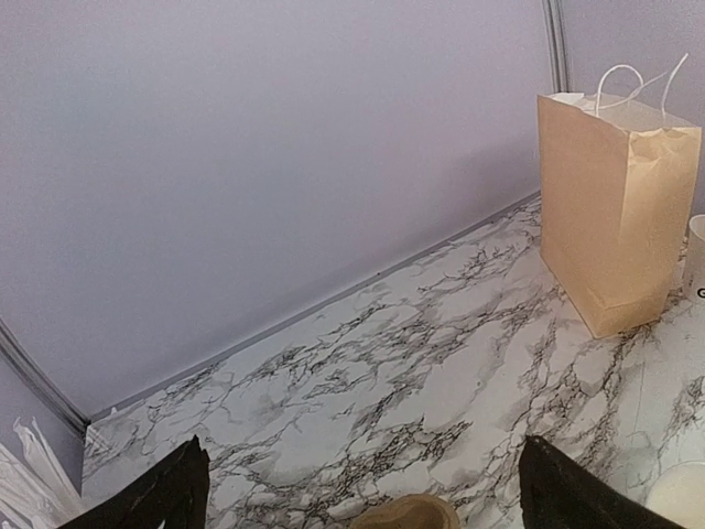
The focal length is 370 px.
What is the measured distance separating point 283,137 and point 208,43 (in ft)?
0.59

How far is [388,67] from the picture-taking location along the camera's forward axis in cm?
53.6

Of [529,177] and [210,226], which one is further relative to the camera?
[529,177]

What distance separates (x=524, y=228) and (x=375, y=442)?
0.49 m

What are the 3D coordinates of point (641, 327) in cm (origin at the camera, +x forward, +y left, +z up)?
(40.1, -38.2, -7.6)

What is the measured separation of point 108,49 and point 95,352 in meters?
0.47

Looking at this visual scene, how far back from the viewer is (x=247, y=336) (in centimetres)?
61.3

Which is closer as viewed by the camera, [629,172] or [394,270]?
[629,172]

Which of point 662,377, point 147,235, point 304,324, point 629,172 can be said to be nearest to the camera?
point 629,172

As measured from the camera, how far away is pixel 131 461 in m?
0.43

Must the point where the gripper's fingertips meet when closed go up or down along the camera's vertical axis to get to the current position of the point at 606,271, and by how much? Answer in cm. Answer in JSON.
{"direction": "up", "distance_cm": 5.3}

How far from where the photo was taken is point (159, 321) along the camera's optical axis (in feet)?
1.78

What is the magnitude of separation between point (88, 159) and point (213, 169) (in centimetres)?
18.6

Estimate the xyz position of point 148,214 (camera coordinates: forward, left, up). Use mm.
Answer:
(474, 305, 83)

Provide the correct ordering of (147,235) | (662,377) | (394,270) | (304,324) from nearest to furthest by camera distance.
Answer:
1. (662,377)
2. (147,235)
3. (304,324)
4. (394,270)

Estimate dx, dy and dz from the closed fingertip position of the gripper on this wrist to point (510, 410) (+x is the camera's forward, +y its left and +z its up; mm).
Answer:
(286, -170, -104)

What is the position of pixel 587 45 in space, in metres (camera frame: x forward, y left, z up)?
(0.589, -0.486, 0.482)

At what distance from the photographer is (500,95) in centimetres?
64.5

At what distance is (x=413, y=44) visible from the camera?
0.53 meters

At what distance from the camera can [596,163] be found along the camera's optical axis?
341mm

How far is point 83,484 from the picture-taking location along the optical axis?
403mm

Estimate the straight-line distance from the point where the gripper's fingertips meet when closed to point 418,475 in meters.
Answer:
0.31

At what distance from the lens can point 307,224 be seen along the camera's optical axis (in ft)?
1.94

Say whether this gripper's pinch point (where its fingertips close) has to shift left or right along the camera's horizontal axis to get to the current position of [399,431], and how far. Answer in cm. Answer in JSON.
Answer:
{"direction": "right", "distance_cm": 4.5}

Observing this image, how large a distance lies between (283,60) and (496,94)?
0.42m

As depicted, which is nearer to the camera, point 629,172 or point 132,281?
point 629,172

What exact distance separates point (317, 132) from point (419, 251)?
0.29 meters
